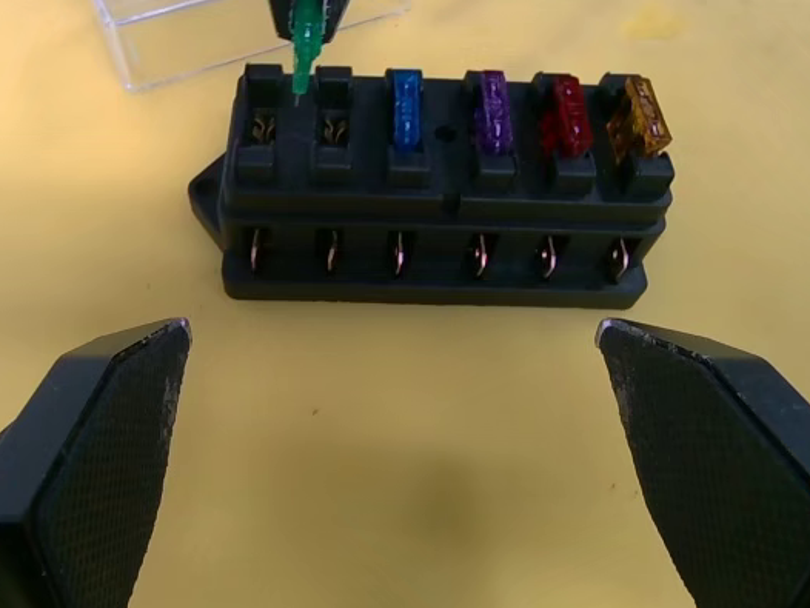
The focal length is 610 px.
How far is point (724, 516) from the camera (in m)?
0.070
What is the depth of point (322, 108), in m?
0.145
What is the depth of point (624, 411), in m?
0.096
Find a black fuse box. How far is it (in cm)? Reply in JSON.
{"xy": [317, 211], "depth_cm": 13.8}
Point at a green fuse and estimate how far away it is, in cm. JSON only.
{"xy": [308, 19], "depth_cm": 11.2}
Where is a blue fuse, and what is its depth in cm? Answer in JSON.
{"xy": [407, 80], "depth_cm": 14.3}
